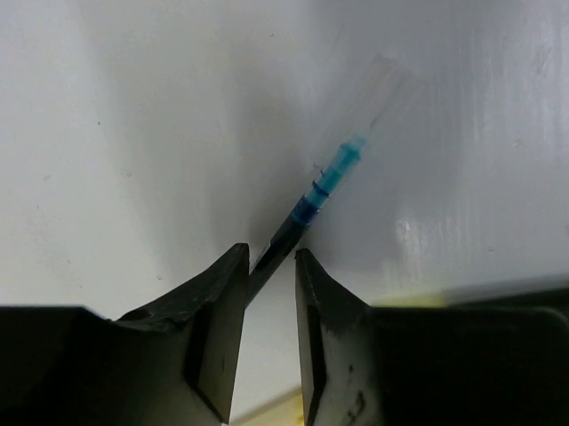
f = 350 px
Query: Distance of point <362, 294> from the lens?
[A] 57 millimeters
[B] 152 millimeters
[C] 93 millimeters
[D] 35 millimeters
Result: B
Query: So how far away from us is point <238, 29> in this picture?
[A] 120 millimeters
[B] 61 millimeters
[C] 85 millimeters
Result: A
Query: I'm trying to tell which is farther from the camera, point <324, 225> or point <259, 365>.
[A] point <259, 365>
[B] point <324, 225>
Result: A
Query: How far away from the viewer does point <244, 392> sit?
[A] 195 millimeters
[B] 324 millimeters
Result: A
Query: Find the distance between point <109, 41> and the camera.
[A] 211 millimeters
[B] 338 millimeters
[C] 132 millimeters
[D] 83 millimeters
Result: C
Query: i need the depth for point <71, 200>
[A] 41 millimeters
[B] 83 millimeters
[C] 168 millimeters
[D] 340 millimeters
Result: C
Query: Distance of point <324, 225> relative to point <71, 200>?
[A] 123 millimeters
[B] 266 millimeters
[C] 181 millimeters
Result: A
